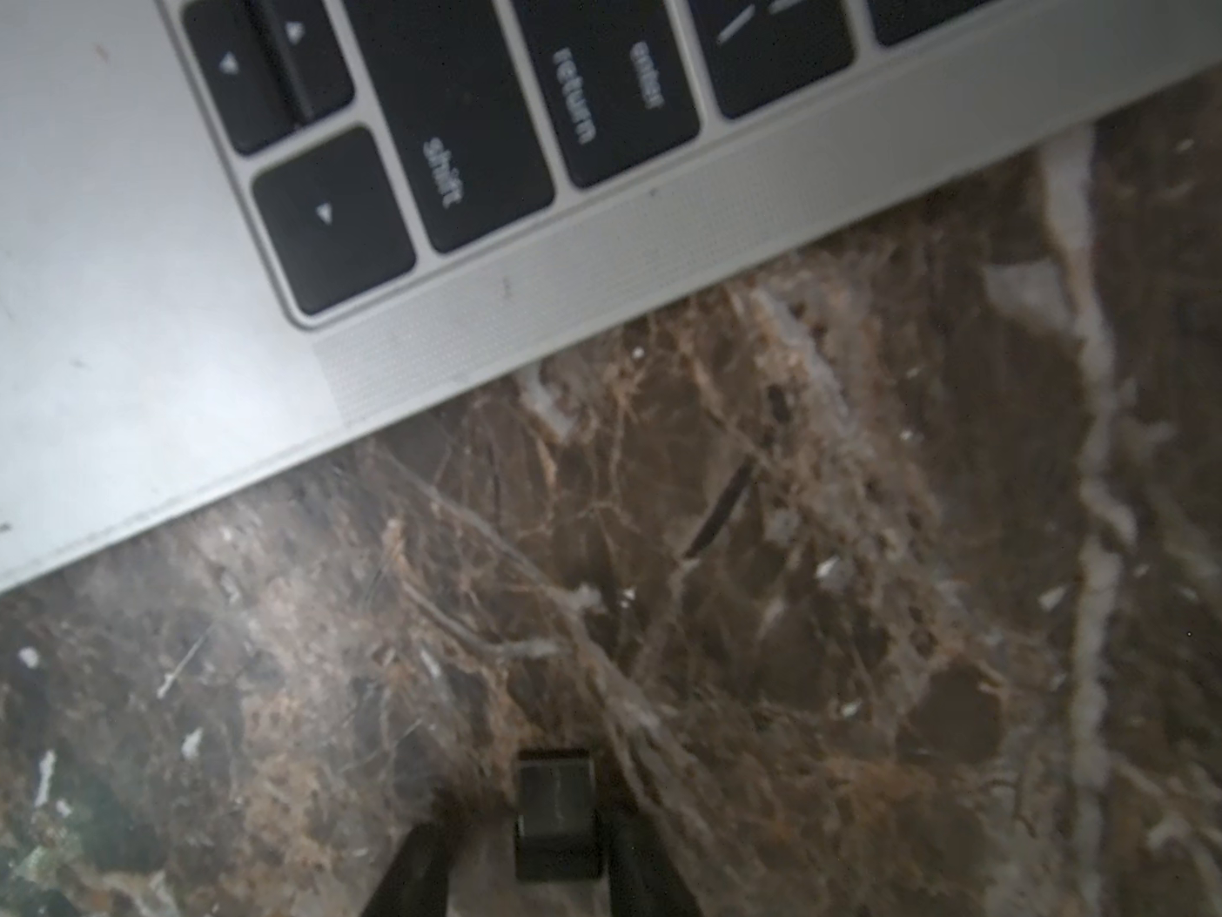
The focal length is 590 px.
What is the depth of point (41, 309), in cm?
7.6
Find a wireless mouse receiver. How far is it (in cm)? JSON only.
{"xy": [556, 816], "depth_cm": 9.2}
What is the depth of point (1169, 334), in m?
0.08
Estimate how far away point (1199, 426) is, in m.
0.08
